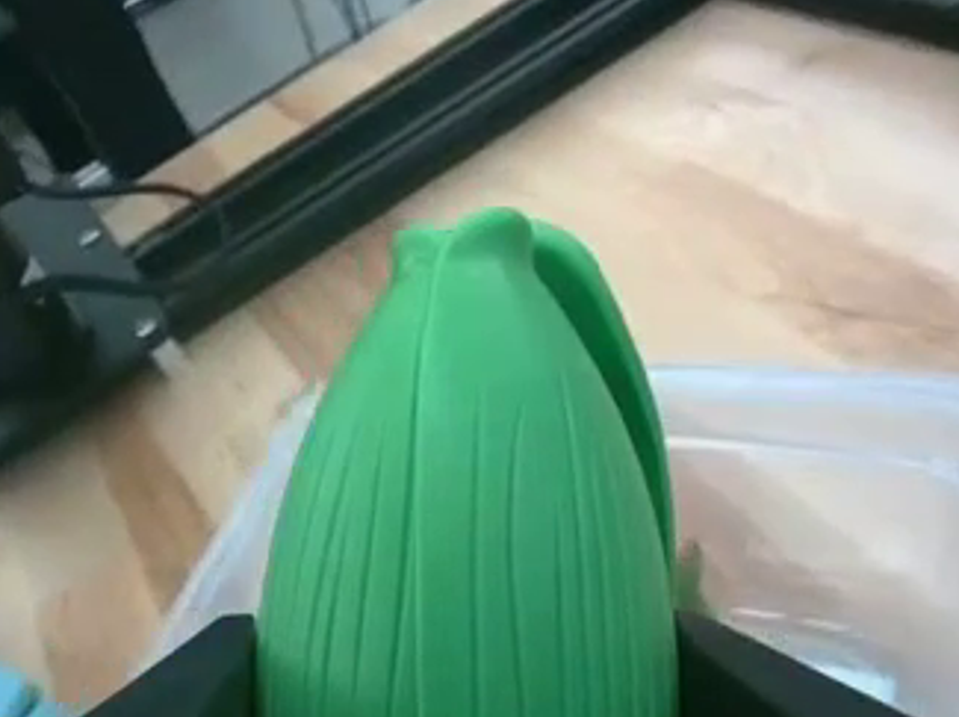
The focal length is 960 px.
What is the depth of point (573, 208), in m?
0.39
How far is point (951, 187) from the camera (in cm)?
31.8
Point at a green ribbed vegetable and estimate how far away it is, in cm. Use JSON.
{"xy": [467, 688], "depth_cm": 8.2}
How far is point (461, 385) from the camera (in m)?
0.09
